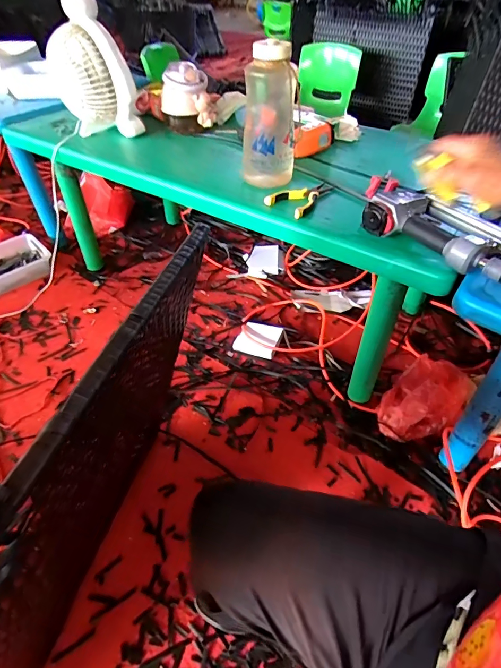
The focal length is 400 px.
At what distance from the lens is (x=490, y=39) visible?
141.3 centimetres

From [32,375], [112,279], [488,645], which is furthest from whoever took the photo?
[112,279]

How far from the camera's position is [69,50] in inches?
37.92

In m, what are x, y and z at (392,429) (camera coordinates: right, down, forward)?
(0.344, 0.231, 0.959)

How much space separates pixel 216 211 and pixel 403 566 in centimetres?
69.6

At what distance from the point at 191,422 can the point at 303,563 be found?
2.178 feet

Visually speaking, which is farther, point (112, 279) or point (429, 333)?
point (112, 279)

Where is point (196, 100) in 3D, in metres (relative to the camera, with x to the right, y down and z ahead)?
(-0.142, -0.611, 1.040)

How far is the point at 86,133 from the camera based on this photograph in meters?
1.097

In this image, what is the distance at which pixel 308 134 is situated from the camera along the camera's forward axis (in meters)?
0.963

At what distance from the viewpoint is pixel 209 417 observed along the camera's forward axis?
1019mm

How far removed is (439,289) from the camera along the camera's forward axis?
0.647m

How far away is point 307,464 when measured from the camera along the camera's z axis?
3.003ft

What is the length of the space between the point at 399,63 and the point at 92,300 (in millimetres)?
2144

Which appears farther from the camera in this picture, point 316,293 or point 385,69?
point 385,69

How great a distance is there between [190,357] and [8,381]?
0.513 m

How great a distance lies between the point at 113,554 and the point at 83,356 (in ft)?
1.910

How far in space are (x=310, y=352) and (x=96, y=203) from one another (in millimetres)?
1124

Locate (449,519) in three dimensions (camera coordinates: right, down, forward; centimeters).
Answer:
(42.2, 39.2, 84.1)

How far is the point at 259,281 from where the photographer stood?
4.787ft

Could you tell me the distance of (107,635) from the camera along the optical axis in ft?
2.295

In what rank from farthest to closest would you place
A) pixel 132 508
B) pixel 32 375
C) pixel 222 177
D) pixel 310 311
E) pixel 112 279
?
1. pixel 112 279
2. pixel 310 311
3. pixel 32 375
4. pixel 222 177
5. pixel 132 508

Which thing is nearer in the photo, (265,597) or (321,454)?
(265,597)
